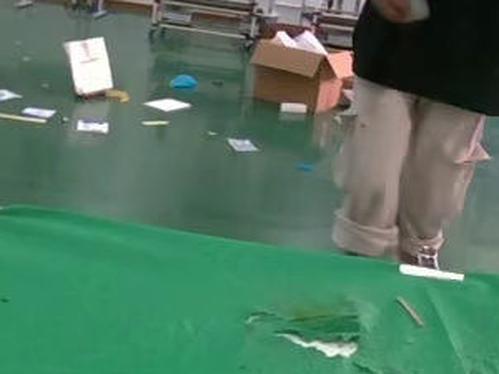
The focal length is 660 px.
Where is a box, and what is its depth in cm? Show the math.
Position in the image: (290, 73)
Edge pixels: (296, 103), (304, 50)
Span in the image = sqrt((304 - 296)^2 + (103 - 50)^2) = 54 px
Actual span: about 33.1 cm
Distance = focal length * actual span / span in the image = 660 * 33.1 / 54 = 404.6 cm
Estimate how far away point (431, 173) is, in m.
1.52
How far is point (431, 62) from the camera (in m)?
1.34
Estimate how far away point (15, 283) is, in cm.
59.4
